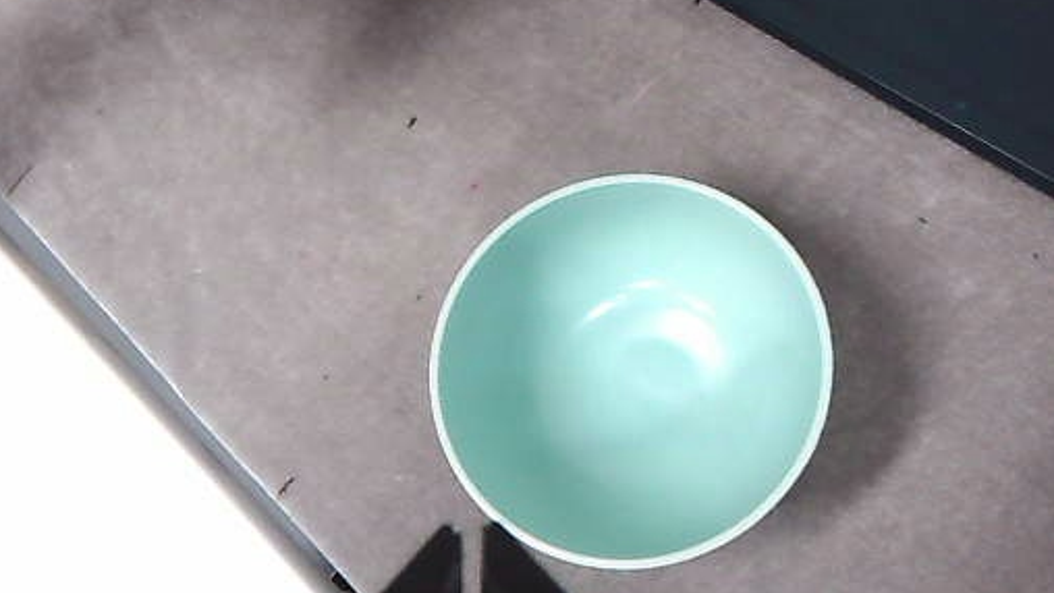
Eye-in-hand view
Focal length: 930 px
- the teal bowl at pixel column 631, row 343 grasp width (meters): 0.12
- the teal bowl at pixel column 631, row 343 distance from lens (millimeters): 334
